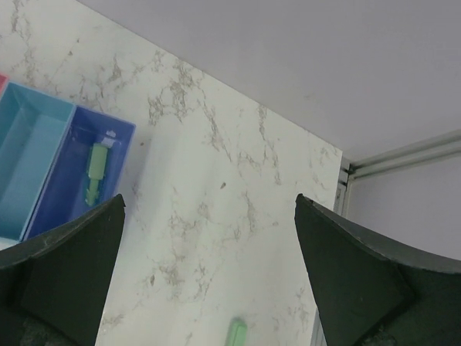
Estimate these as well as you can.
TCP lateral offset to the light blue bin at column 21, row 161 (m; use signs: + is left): 0.239
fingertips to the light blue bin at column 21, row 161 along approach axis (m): 0.167
